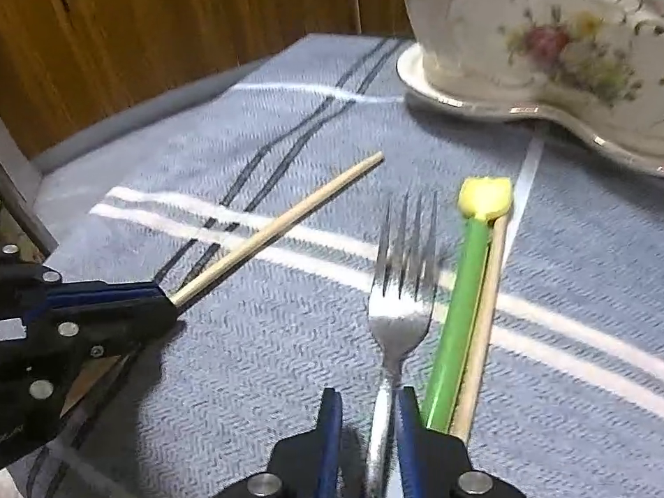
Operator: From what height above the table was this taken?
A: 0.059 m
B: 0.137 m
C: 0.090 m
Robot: B
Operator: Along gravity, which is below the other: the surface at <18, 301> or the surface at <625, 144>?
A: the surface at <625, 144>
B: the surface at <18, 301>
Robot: A
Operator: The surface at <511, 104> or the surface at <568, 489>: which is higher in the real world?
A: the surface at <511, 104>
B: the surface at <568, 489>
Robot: A
